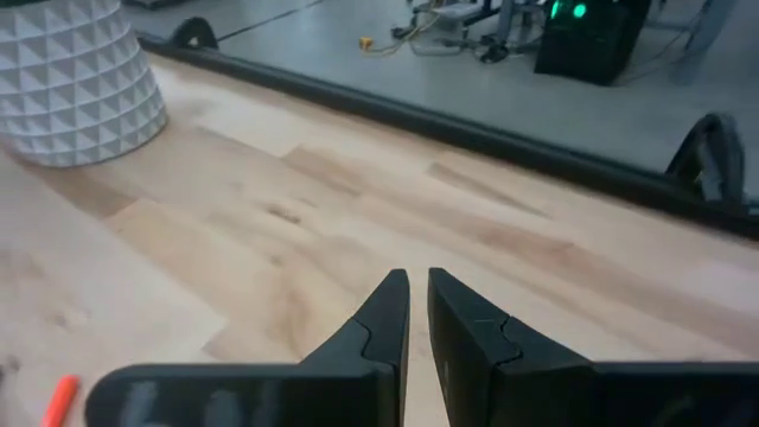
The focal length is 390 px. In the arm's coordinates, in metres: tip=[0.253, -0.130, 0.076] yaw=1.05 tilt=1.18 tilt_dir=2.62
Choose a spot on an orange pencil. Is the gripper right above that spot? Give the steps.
Orange pencil: pixel (67, 387)
Where the gripper would land: (406, 412)
Offset right in the image ≈ -0.166 m
Offset up in the image ≈ 0.012 m
Image right, in the arm's axes = (cos(yaw), sin(yaw)) = (cos(1.05), sin(1.05)) = (0.498, 0.867)
Image up, in the arm's axes = (-sin(yaw), cos(yaw)) = (-0.867, 0.498)
Move = offset right * image right + offset up * image up = -0.166 * (0.498, 0.867) + 0.012 * (-0.867, 0.498) = (-0.093, -0.138) m
Target = tip + move = (0.253, -0.130) + (-0.093, -0.138) = (0.160, -0.268) m
Distance to move = sqrt((-0.093)^2 + (-0.138)^2) = 0.166 m
Lined up (within 0.02 m)? 0.166 >= 0.02, so no
